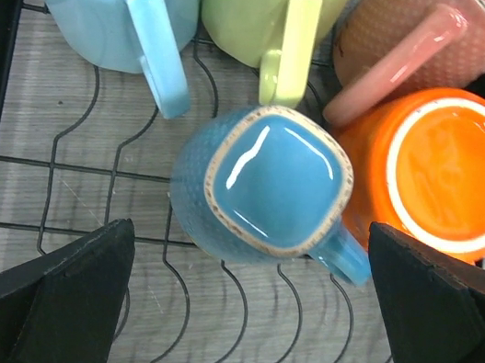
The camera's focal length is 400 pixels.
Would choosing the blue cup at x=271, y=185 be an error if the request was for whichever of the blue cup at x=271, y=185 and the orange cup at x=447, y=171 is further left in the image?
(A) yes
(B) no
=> B
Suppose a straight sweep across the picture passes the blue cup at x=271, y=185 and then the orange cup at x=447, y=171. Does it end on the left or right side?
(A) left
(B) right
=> B
